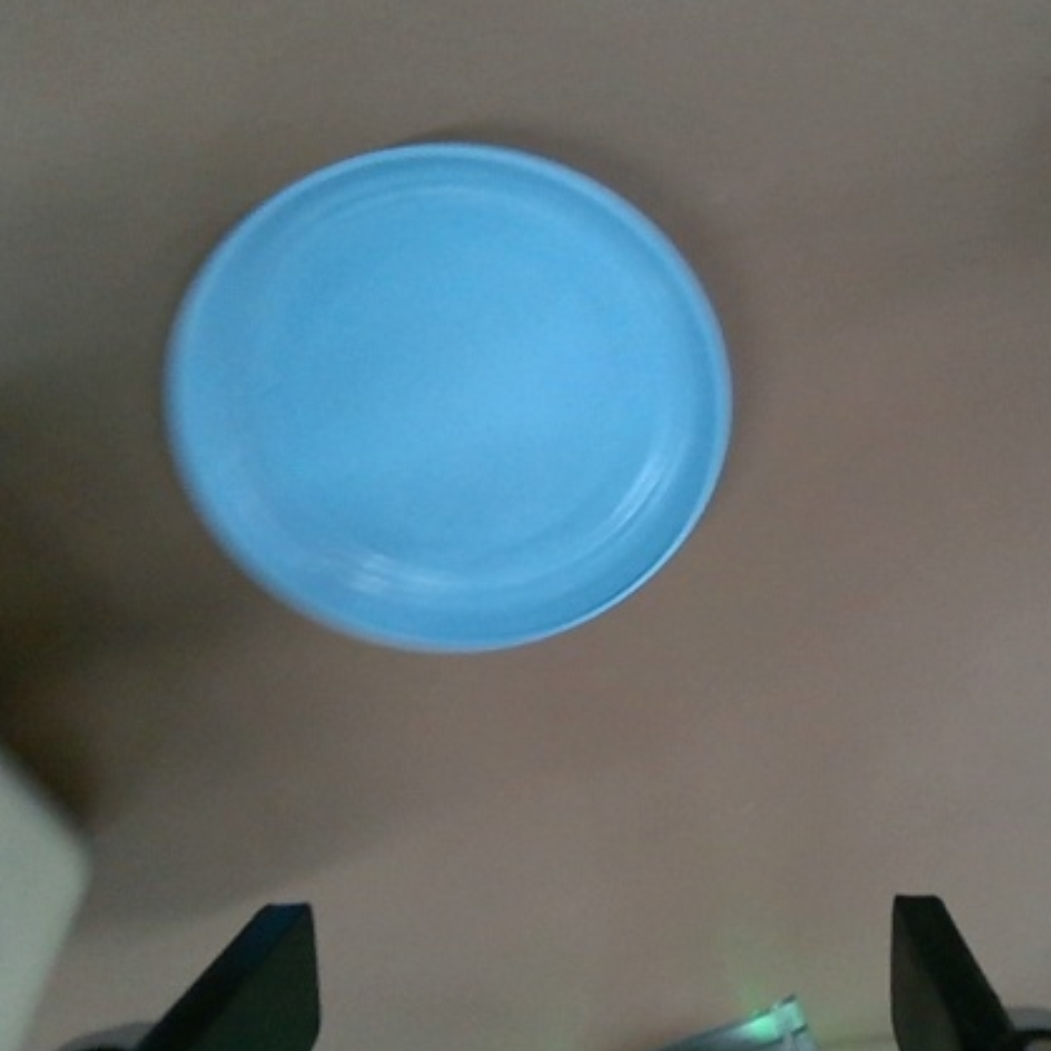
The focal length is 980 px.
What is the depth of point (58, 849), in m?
0.407
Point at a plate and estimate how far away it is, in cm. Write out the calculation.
Location: (450, 385)
Endpoints: (169, 397), (728, 397)
Apparent size = 728 − 169 = 559 px
Physical size ≈ 20.1 cm
Depth = focal length × physical size ÷ apparent size = 980 × 20.1 ÷ 559 = 35.2 cm
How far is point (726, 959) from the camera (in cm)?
59.0
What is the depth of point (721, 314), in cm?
38.1
